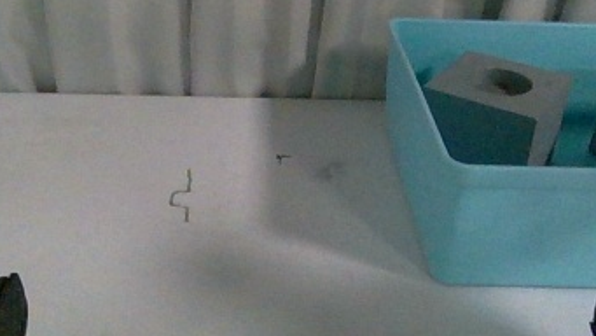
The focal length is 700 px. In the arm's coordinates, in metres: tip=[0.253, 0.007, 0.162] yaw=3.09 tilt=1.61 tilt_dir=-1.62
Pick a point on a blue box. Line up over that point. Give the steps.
Blue box: pixel (568, 223)
Spot straight below the gripper: below the picture
Error right in the picture ≈ 0.210 m
Error up in the picture ≈ 0.280 m
Picture right, in the arm's axes = (cos(yaw), sin(yaw)) = (cos(3.09), sin(3.09)) = (-0.999, 0.052)
Picture up, in the arm's axes = (-sin(yaw), cos(yaw)) = (-0.052, -0.999)
Move = error right × picture right + error up × picture up = 0.210 × (-0.999, 0.052) + 0.280 × (-0.052, -0.999) = (-0.224, -0.269) m
New position = tip + move = (0.253, 0.007) + (-0.224, -0.269) = (0.029, -0.262) m
Distance to move = √((-0.224)² + (-0.269)²) = 0.350 m
Lined up already (within 0.02 m)? 0.350 ≥ 0.02, so no
